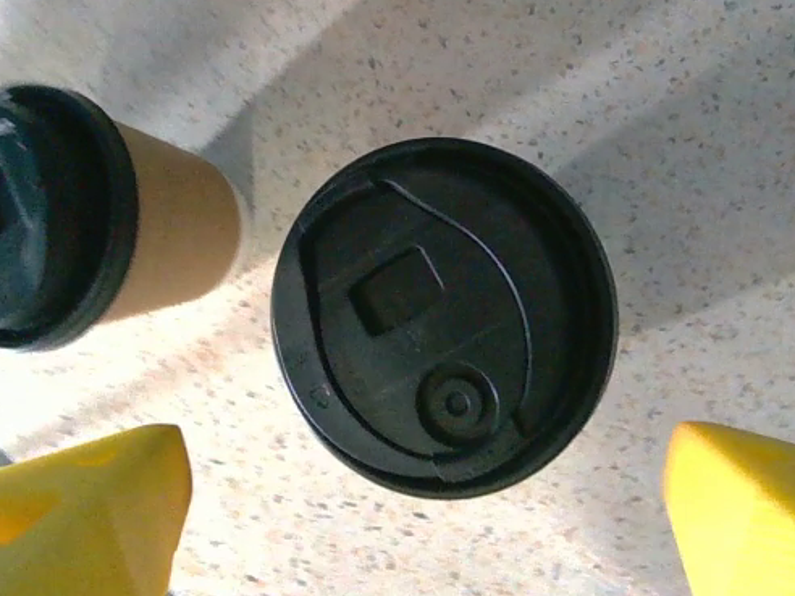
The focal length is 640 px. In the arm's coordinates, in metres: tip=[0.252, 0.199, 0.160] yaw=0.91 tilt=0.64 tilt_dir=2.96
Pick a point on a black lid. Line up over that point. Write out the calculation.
Black lid: at (443, 299)
Spot straight below the gripper: (495, 401)
Offset right in the picture ≈ -0.011 m
Offset up in the picture ≈ 0.022 m
Picture right, in the arm's axes = (cos(yaw), sin(yaw)) = (cos(0.91), sin(0.91)) = (0.614, 0.790)
Picture up, in the arm's axes = (-sin(yaw), cos(yaw)) = (-0.790, 0.614)
Move = offset right × picture right + offset up × picture up = -0.011 × (0.614, 0.790) + 0.022 × (-0.790, 0.614) = (-0.024, 0.005) m
Target = tip + move = (0.252, 0.199) + (-0.024, 0.005) = (0.228, 0.204) m
Distance to move = √((-0.024)² + 0.005²) = 0.025 m
Lined up before moving (within 0.02 m)? 0.025 ≥ 0.02, so no
